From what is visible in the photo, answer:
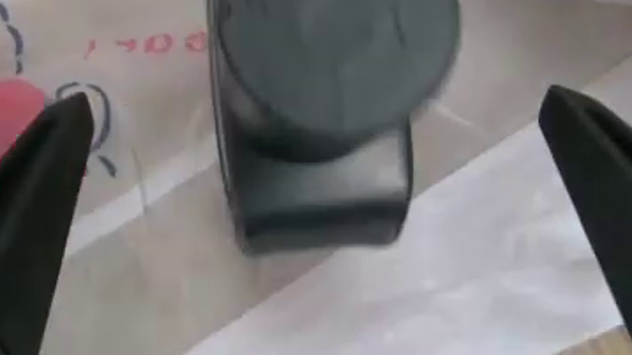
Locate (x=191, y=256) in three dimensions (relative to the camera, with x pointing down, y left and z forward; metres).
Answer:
(0.026, 0.040, 0.187)

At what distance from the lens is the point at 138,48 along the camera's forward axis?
0.607 ft

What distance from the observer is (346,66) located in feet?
0.214

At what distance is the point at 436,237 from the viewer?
0.157 meters

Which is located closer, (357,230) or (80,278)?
(357,230)

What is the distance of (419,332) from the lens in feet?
0.374

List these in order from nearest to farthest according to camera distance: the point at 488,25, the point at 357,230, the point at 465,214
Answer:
1. the point at 357,230
2. the point at 465,214
3. the point at 488,25

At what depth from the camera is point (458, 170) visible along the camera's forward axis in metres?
0.186

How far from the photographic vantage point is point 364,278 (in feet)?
0.497

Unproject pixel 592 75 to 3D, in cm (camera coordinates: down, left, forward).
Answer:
(-3.4, -9.2, 19.8)

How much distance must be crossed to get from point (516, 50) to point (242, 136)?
0.139m

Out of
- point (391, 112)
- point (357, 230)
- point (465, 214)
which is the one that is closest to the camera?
point (391, 112)

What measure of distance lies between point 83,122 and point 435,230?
97mm

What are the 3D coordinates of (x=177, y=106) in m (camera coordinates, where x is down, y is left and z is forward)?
(-0.024, 0.047, 0.191)

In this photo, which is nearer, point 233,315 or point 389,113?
point 389,113

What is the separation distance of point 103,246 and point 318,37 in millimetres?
144

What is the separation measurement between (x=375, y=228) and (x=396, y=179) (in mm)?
10

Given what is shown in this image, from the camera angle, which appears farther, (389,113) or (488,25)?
(488,25)

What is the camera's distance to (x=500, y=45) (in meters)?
0.200

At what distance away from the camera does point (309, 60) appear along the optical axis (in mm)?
65

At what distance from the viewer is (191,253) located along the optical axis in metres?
0.187

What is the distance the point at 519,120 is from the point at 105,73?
0.451ft
